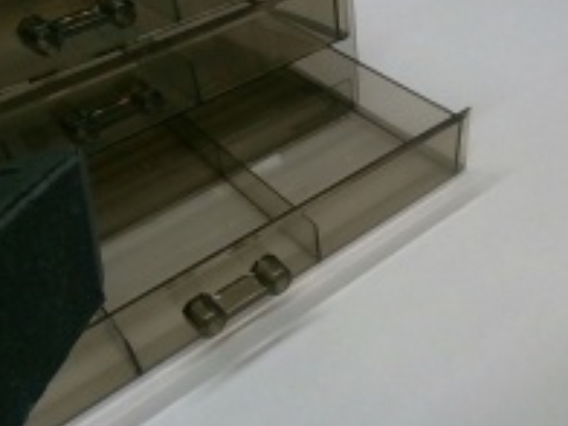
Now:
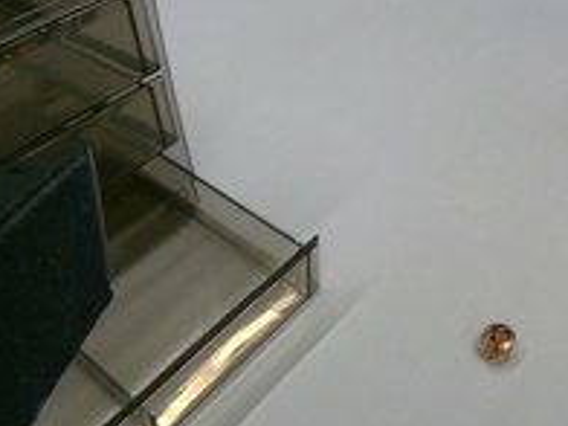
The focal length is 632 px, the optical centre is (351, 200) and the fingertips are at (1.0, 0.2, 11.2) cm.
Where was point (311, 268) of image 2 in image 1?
[460, 142]
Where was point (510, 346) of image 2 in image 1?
out of view
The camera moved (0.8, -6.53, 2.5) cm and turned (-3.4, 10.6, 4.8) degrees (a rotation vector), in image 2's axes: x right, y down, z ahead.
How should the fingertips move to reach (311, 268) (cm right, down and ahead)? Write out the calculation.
Same point in image 1: (460, 142)
Lens distortion: small
With the camera's turn undone = (460, 142) rotated by (3.4, -10.6, -4.8) degrees = (336, 101)
Parallax in y = 101 - 268 = -167 px
Pixels from centre = 101 - 200 = -99 px
Depth = (focal length · move down - pixels from centre · move ahead) / parallax = (632 · (-6.53) - (-99) · 2.5) / (-167) = (-4126.96 - (-247.5)) / (-167) = -3879.46 / (-167) = 23.2 cm
Right of the camera = (x - centre x) · depth / focal length = (311 - 351) · 23.2 / 632 = -1.5 cm
Down from the camera = (y - centre y) · depth / focal length = (268 - 200) · 23.2 / 632 = 2.5 cm
From the fingertips = (right, down, depth) - fingertips = (-1.5, 2.5, 23.2) - (1.0, 0.2, 11.2) = (-2.5, 2.3, 12.0) cm
Between the fingers? no
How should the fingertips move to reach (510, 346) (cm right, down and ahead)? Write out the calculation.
Same point in image 1: out of view, so can't triangulate
Depth ≈ 21.9 cm
Right of the camera = (x - centre x) · depth / focal length = (510 - 351) · 21.9 / 632 = 5.5 cm
Down from the camera = (y - centre y) · depth / focal length = (346 - 200) · 21.9 / 632 = 5.1 cm
From the fingertips = (right, down, depth) - fingertips = (5.5, 5.1, 21.9) - (1.0, 0.2, 11.2) = (4.5, 4.9, 10.7) cm
Between the fingers? no
